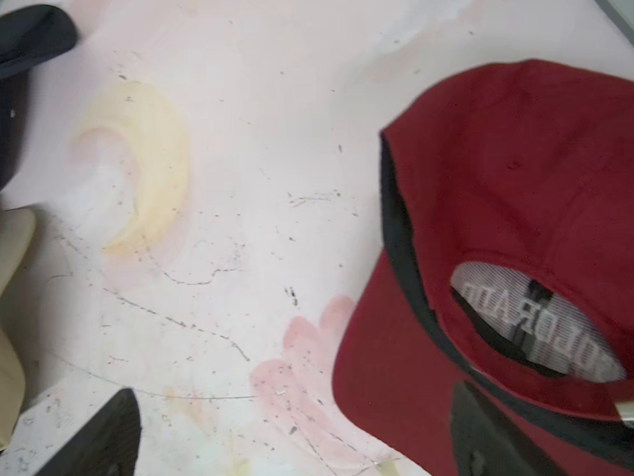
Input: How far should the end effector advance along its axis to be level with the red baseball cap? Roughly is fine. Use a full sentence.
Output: Only counting the approach direction, the red baseball cap is forward of the fingertip plane by 9 cm.
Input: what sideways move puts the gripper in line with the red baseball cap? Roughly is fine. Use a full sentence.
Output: The side-to-side move that centers the gripper on the red baseball cap is 16 cm to the right.
